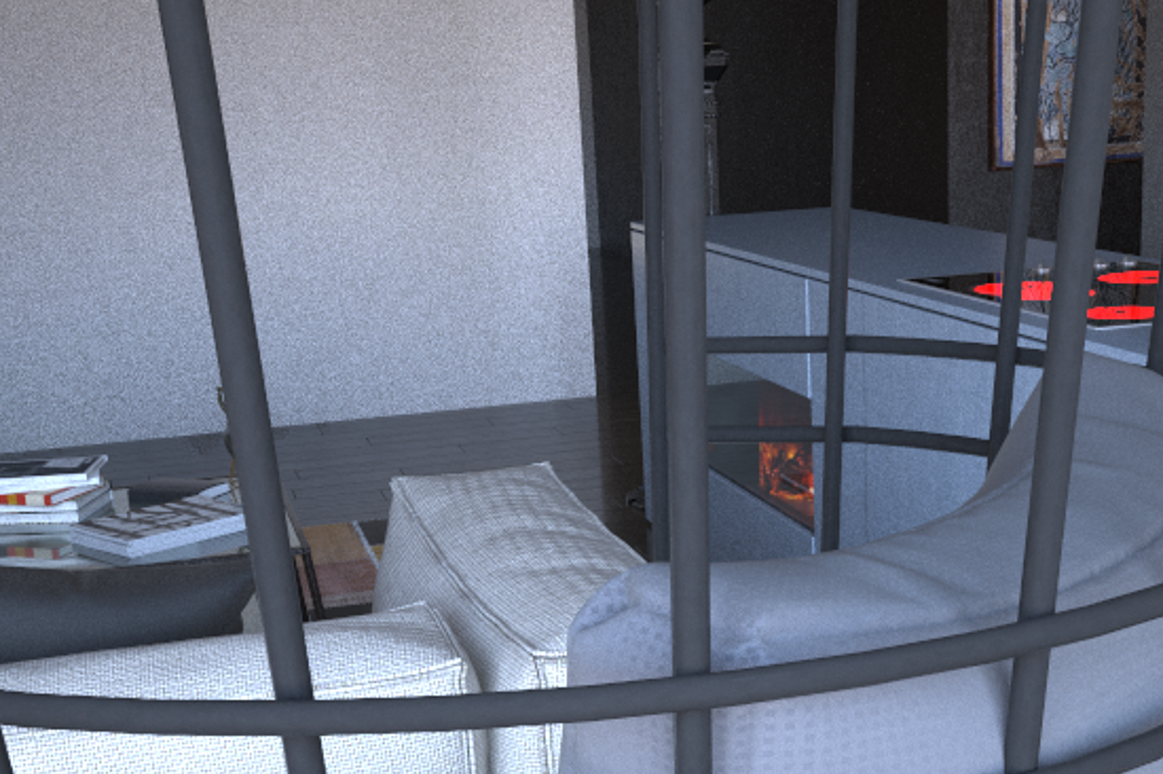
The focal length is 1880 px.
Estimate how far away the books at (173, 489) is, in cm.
404.2
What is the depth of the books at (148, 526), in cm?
371.1
